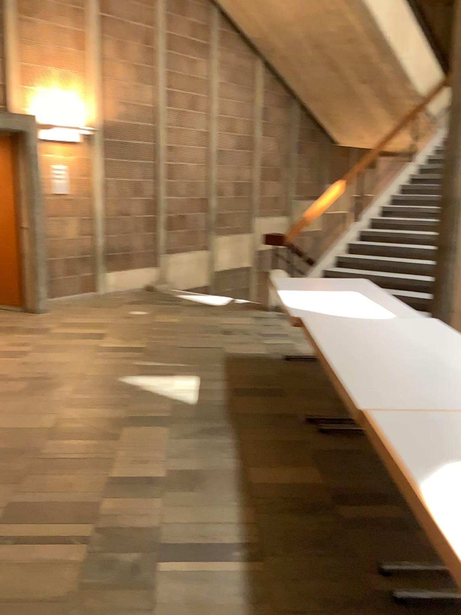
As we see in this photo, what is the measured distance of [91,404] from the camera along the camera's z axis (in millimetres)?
4442

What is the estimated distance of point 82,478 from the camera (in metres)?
3.33

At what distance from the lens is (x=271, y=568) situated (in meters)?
2.60

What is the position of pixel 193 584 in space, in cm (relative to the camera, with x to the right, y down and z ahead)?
(-15, 109, 248)

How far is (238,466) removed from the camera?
11.6 ft

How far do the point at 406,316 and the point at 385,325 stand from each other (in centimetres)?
44

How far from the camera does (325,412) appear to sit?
14.3ft

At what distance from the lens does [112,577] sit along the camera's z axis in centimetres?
250

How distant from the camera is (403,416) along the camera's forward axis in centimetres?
229

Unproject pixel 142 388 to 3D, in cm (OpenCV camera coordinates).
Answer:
(-66, 62, 478)

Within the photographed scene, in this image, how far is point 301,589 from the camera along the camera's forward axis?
2.47 m

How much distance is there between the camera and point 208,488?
3.28 meters

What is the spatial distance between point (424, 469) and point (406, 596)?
88 centimetres

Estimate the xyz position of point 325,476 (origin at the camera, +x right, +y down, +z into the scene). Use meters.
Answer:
(0.51, 0.91, 3.45)
